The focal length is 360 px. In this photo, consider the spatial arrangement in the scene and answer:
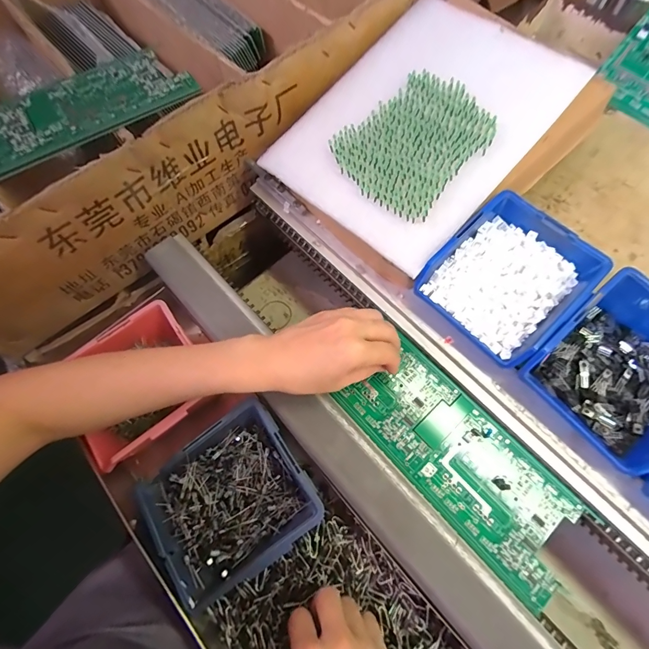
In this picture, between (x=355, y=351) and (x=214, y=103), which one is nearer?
(x=355, y=351)

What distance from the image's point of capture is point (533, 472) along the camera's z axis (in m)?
0.320

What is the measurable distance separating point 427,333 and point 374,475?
0.468 ft

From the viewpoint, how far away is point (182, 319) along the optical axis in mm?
426

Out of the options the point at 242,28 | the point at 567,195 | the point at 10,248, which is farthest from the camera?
the point at 242,28

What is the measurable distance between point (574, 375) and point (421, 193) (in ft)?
0.721

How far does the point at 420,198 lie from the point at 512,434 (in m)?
0.237

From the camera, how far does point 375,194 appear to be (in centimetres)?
36.3

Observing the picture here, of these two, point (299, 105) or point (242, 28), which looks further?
point (242, 28)

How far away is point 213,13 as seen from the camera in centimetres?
47.7

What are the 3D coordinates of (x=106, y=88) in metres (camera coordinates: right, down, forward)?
(-0.215, -0.234, 0.360)

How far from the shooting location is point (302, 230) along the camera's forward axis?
1.357 ft

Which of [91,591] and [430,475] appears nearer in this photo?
[430,475]

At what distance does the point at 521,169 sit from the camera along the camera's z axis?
0.365 m

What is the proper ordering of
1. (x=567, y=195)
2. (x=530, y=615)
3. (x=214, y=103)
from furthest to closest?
(x=567, y=195), (x=214, y=103), (x=530, y=615)

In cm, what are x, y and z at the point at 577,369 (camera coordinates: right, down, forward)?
(23.0, 4.1, 33.1)

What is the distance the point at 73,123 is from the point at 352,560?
47.7 centimetres

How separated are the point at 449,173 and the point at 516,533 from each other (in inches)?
12.95

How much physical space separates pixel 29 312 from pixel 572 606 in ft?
2.102

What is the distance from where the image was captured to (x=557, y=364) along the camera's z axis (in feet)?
1.084

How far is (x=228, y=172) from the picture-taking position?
0.434m

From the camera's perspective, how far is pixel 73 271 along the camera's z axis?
38.9 cm

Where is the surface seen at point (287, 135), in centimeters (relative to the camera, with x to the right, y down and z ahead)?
(-4.0, -20.4, 39.3)
